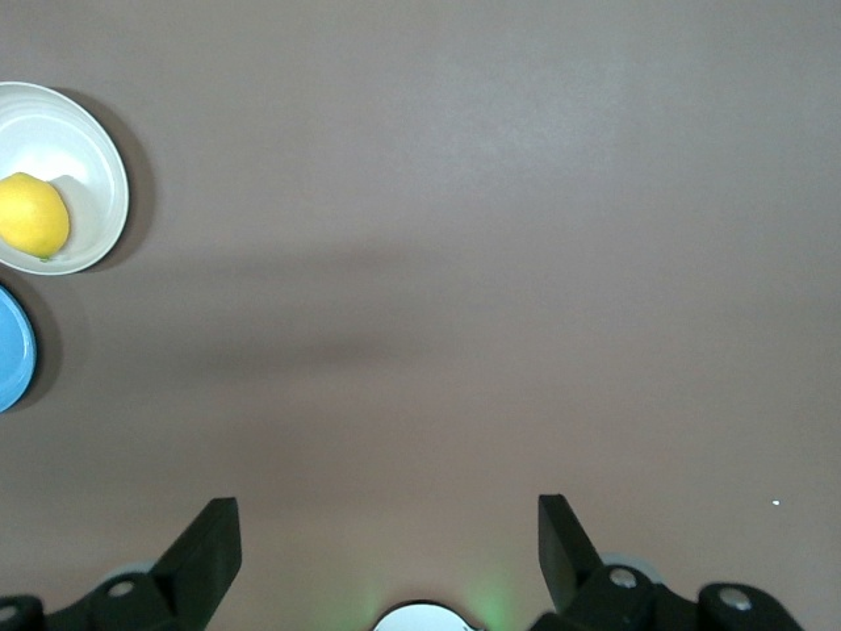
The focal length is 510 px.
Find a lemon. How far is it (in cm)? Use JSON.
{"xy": [30, 213], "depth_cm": 50.2}
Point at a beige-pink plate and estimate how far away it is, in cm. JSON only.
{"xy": [80, 143], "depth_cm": 53.7}
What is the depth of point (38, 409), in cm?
60.8
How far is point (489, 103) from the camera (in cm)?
52.3
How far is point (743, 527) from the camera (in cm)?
62.8
